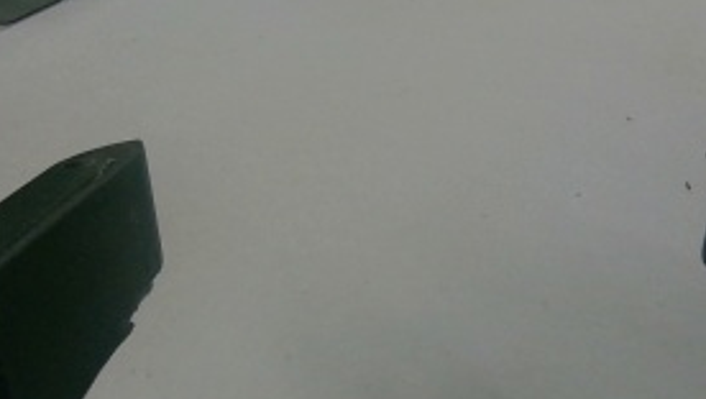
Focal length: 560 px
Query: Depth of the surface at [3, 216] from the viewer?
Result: 6.7 centimeters
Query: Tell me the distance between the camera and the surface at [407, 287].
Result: 16.1 centimeters
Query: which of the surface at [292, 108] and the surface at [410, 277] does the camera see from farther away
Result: the surface at [292, 108]
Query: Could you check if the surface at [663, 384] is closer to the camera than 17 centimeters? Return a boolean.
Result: true
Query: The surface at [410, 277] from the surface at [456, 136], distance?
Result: 6.9 centimeters
